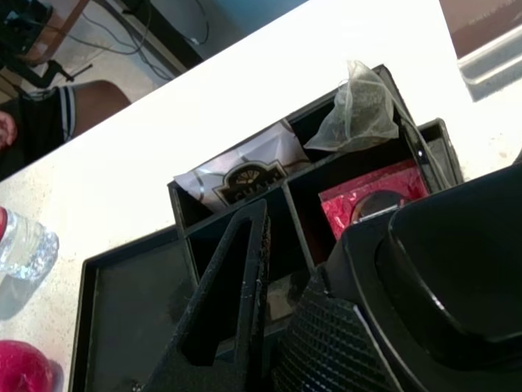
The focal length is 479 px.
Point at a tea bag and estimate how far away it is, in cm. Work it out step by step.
Pixel: (356, 112)
Opposite edges: (333, 106), (396, 138)
Apparent span = √((396 − 333)² + (138 − 106)²) = 71 px
Real span ≈ 4.1 cm
Distance = focal length × real span / apparent span = 479 × 4.1 / 71 = 27.7 cm
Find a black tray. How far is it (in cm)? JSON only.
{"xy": [117, 341], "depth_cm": 43.0}
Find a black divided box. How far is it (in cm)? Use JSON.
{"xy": [295, 186], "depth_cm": 30.8}
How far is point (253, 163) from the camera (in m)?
0.32
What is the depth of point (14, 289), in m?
0.55
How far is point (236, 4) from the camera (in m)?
1.88
